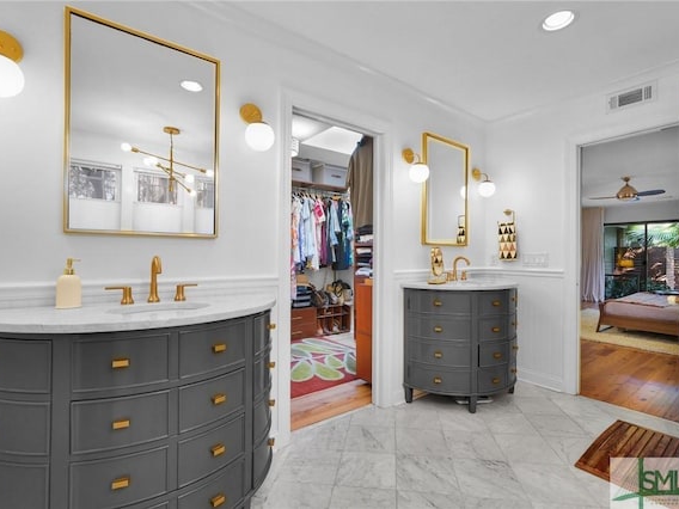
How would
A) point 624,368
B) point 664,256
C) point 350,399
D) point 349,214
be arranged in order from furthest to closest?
point 664,256, point 349,214, point 624,368, point 350,399

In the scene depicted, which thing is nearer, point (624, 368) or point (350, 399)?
point (350, 399)

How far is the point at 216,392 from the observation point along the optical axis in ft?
4.40

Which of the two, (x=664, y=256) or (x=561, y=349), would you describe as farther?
(x=664, y=256)

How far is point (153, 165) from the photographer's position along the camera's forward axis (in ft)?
5.86

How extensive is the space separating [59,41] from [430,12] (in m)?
1.79

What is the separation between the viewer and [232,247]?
6.59 feet

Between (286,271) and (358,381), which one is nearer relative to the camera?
(286,271)

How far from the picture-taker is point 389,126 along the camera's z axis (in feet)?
8.97

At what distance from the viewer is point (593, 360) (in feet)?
12.7

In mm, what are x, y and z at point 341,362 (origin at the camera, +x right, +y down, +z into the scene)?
(24, 1164, 3827)

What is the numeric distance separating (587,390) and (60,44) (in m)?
4.16

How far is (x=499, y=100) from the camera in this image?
3025mm

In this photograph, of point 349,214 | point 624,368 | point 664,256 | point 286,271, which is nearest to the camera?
point 286,271

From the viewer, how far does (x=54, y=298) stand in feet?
5.00

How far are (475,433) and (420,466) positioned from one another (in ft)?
1.83

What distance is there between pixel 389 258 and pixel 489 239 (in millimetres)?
1385

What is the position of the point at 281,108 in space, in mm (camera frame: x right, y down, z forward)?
(-351, -892, 2182)

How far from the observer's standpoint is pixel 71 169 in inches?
62.2

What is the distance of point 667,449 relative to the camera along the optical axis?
2.05m

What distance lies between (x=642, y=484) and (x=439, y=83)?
9.15ft

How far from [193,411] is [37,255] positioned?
37.0 inches

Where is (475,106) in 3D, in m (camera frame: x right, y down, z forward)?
(1.22, -1.33, 3.17)
